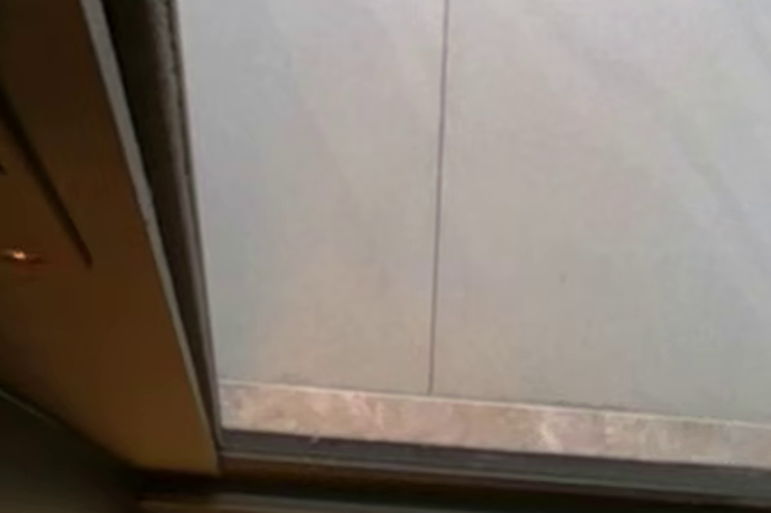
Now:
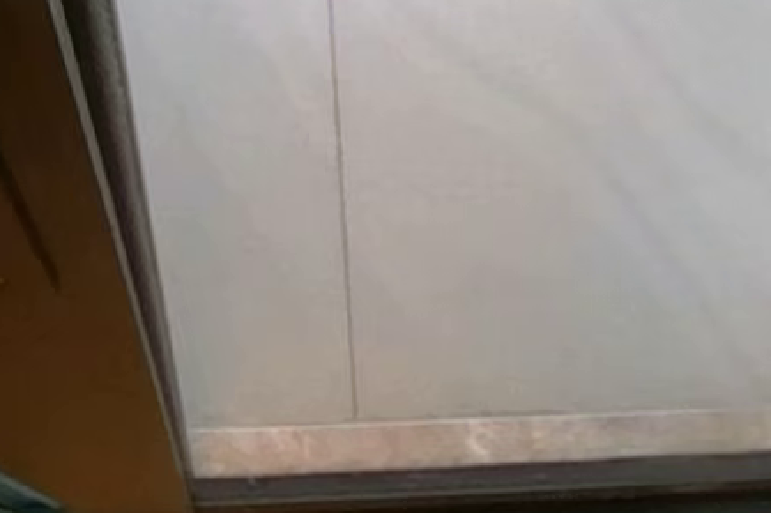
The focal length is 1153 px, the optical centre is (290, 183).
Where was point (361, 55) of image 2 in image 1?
[474, 31]
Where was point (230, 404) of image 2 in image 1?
[308, 363]
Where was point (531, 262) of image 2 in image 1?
[623, 258]
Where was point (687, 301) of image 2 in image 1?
out of view
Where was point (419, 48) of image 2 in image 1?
[534, 30]
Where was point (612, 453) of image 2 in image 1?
[683, 458]
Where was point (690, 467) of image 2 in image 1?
[761, 482]
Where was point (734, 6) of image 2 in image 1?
out of view
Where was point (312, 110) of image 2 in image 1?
[419, 81]
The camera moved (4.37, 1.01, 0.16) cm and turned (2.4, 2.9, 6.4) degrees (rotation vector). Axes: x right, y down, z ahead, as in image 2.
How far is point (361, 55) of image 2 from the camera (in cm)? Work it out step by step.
Match in image 1: (474, 31)
Lens distortion: small
Corrected for the turn = (474, 31) rotated by (-2.4, -2.9, -6.4) degrees = (399, 65)
Parallax in x = 399 - 361 = 38 px
Pixels from centre = 399 - 290 = 109 px
Depth = (focal length * move right - pixels from centre * move ahead) / parallax = (1153 * 4.37 - 109 * 0.16) / 38 = (5038.61 - 17.44) / 38 = 5021.17 / 38 = 132.1 cm
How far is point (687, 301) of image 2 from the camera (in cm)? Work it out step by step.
Match in image 1: out of view, so can't triangulate
Depth by eye ≈ 124.2 cm
